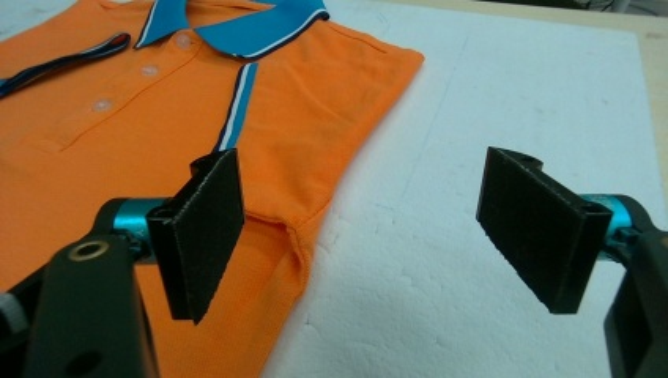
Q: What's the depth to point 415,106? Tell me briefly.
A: Looks like 23.6 cm.
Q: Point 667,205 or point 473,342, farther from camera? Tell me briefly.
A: Point 667,205, I'd say.
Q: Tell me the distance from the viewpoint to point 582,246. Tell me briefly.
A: About 7.4 cm.
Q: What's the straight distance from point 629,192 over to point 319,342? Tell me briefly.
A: Looks like 17.5 cm.
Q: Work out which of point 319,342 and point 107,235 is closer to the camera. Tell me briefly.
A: Point 107,235 is nearer.
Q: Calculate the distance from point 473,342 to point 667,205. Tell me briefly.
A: Estimated: 12.8 cm.
